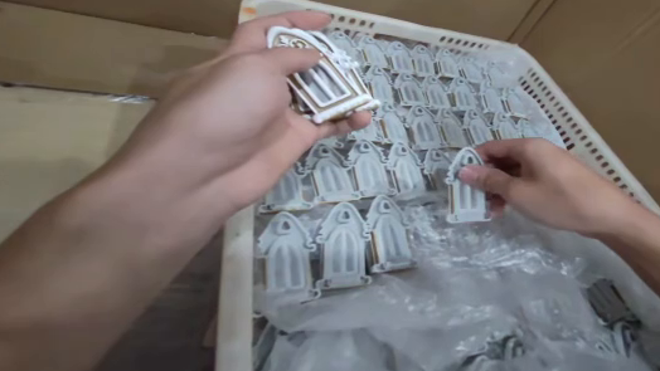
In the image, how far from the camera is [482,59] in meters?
0.543

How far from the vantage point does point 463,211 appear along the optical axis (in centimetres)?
31.2

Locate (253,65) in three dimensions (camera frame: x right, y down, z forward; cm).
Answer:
(-3.2, -6.6, 17.1)

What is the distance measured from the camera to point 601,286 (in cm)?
35.6

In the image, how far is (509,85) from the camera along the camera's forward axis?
53.5cm

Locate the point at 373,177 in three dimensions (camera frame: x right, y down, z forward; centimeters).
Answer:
(4.0, -0.9, 37.2)

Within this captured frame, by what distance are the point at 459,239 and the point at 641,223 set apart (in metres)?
0.164

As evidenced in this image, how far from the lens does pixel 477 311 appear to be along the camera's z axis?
28.1cm

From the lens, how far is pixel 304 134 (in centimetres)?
23.0

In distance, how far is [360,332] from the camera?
282mm

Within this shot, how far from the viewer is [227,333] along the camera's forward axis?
242mm

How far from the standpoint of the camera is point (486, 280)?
1.077 feet

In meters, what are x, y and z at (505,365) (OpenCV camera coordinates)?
(0.124, 0.165, 0.296)

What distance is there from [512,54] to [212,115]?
0.546m
